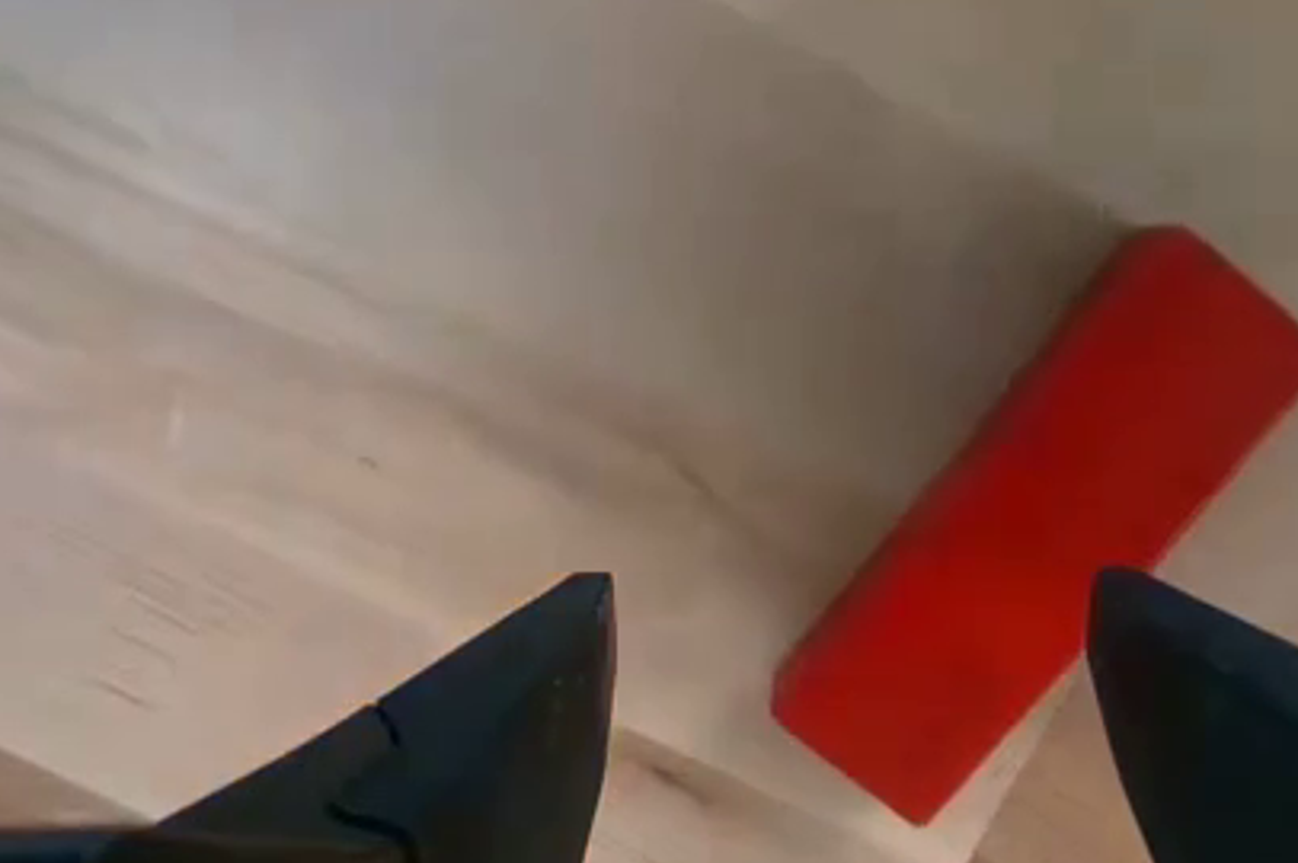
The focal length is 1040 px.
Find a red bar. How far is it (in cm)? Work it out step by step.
Position in the image: (1174, 365)
Opposite edges: (837, 762), (1246, 279)
Size in the image = sqrt((1246 - 837)^2 + (762 - 279)^2) = 633 px
Actual size ≈ 7.3 cm
Distance = focal length * actual size / size in the image = 1040 * 7.3 / 633 = 12.0 cm
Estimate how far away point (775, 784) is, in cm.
14.6
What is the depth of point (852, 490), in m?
0.14
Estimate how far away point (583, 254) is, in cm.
13.4
